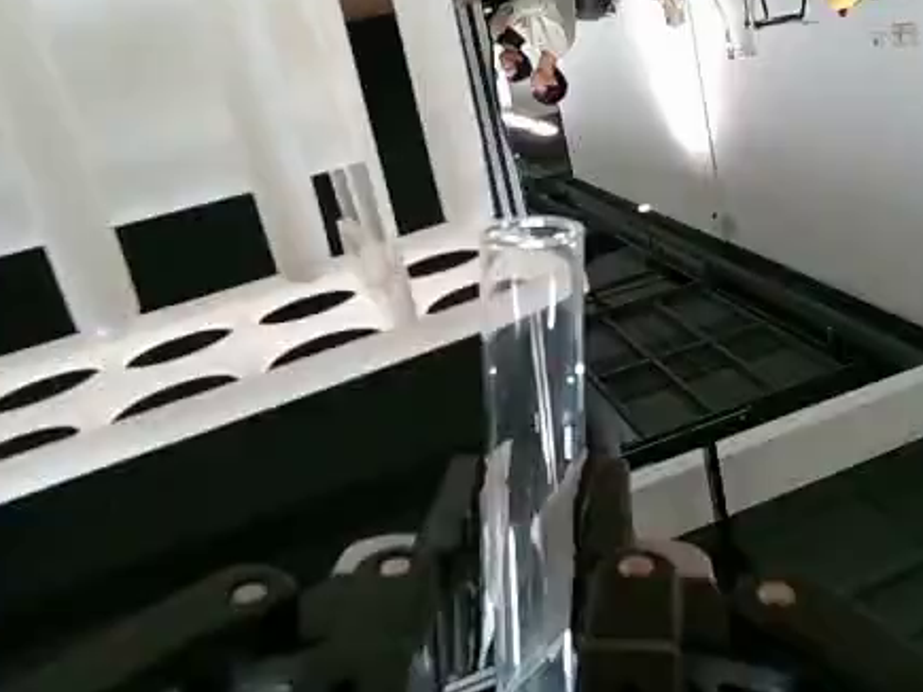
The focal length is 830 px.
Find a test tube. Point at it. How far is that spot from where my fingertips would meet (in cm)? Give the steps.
Where the fingertips would meet: at (541, 499), depth ~ 15.6 cm
Test tube: at (531, 253), depth ~ 13.3 cm
Forward = object depth - fingertip depth = 13.3 - 15.6 = -2.3 cm
Right of the fingertips ~ 0.0 cm
Down from the fingertips ~ -4.7 cm
Total distance = sqrt(forward**2 + right**2 + down**2) = sqrt((-2.3)**2 + 0.0**2 + (-4.7)**2) = 5.2 cm
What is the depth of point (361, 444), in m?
1.369
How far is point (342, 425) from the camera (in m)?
1.354
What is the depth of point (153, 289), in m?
1.216
